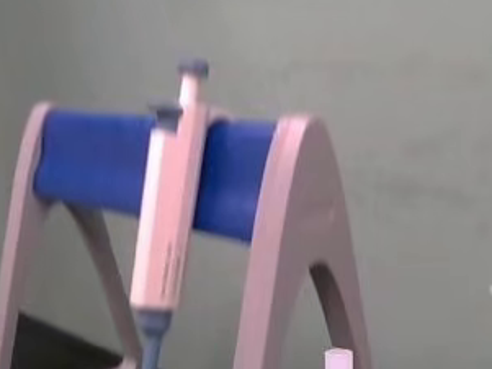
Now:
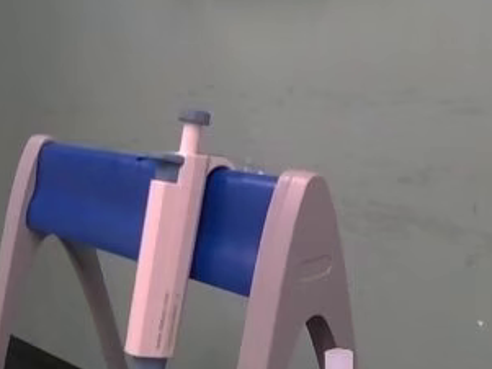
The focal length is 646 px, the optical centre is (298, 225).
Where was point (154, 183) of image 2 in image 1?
[154, 133]
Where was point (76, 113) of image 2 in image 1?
[84, 97]
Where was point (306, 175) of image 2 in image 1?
[305, 117]
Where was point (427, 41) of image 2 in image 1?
[431, 5]
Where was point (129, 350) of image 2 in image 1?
[135, 302]
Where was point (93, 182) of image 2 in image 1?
[97, 143]
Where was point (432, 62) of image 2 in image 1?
[436, 27]
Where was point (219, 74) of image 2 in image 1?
[225, 50]
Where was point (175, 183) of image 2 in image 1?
[175, 132]
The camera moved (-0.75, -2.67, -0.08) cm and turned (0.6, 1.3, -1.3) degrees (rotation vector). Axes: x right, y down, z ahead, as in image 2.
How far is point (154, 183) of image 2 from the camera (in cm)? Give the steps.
Match in image 1: (154, 133)
Lens distortion: small
Corrected for the turn = (154, 133) rotated by (-0.6, -1.3, 1.3) degrees = (141, 136)
Disparity in y = 136 - 183 = -47 px
Pixels from centre = 136 - 225 = -89 px
Depth = (focal length * move down - pixels from centre * move ahead) / disparity = (646 * (-2.67) - (-89) * (-0.08)) / (-47) = (-1724.82 - 7.12) / (-47) = -1731.94 / (-47) = 36.8 cm
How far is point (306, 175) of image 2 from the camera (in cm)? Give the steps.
Match in image 1: (305, 117)
Lens distortion: small
Corrected for the turn = (305, 117) rotated by (-0.6, -1.3, 1.3) degrees = (293, 124)
Disparity in y = 124 - 175 = -51 px
Pixels from centre = 124 - 225 = -101 px
Depth = (focal length * move down - pixels from centre * move ahead) / disparity = (646 * (-2.67) - (-101) * (-0.08)) / (-51) = (-1724.82 - 8.08) / (-51) = -1732.9 / (-51) = 34.0 cm
